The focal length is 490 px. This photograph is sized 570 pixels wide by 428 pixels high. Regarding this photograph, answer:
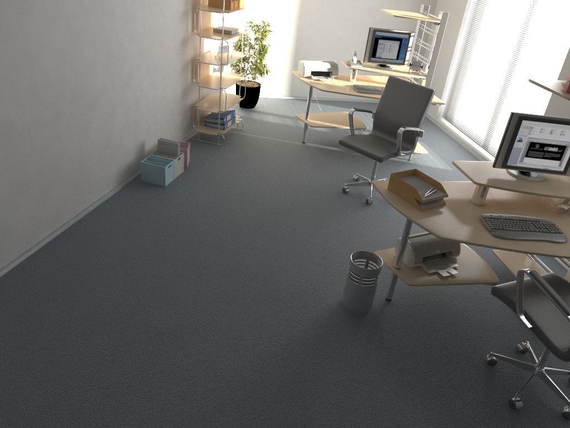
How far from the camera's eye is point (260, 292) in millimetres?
3343

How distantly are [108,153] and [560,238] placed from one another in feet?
11.1

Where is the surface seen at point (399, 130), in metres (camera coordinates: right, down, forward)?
(0.97, -0.71, 4.21)

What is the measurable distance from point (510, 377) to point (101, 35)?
361cm

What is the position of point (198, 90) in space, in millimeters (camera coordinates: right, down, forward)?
(-967, -1383, 5513)

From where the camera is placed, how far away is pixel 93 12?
3.52 meters

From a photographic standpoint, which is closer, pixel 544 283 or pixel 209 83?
pixel 544 283

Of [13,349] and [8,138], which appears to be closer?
[13,349]

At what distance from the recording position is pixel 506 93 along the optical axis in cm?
554

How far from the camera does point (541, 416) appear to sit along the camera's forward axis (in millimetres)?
2693

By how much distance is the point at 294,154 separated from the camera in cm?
545

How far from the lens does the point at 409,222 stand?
3.09 metres

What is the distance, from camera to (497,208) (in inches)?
125

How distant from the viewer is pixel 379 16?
6881mm

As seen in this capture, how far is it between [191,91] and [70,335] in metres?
3.23

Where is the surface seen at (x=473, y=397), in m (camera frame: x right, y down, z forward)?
(1.05, 1.02, 2.75)

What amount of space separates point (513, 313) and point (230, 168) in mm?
2881

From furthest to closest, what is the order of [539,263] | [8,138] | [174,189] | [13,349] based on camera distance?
[174,189] → [539,263] → [8,138] → [13,349]

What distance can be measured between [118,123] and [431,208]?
8.69 feet

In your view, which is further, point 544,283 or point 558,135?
point 558,135

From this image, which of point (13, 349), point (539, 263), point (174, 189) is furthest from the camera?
point (174, 189)

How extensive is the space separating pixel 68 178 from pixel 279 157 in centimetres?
230

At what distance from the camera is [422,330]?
3.19m
